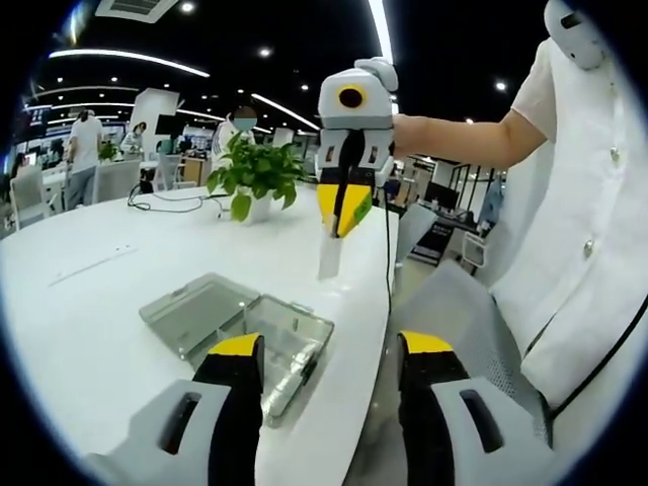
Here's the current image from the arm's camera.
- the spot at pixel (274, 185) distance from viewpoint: 681 millimetres
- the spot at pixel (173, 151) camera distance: 2579 millimetres
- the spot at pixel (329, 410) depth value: 188 millimetres
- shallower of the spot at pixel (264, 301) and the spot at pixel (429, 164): the spot at pixel (264, 301)
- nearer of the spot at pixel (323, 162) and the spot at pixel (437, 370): the spot at pixel (437, 370)
